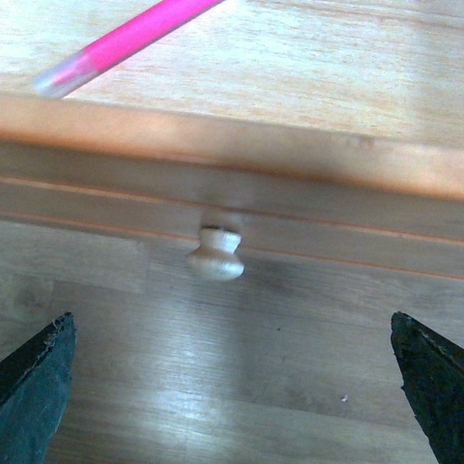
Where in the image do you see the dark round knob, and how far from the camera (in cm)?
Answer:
no dark round knob visible
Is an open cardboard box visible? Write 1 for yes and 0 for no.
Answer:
0
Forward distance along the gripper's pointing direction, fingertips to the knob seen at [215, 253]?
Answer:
6.0 centimeters
